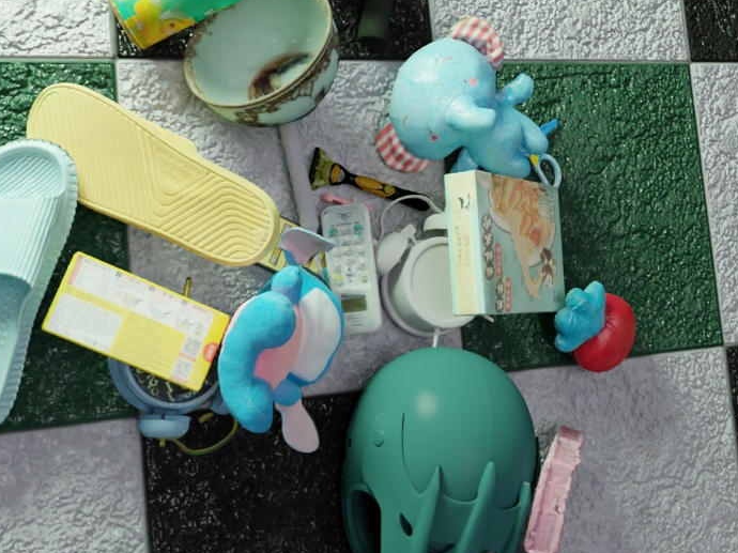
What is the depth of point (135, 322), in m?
0.876
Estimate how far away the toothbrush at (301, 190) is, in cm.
101.1
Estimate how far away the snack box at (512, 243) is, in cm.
103.4
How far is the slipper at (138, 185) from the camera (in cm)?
93.8
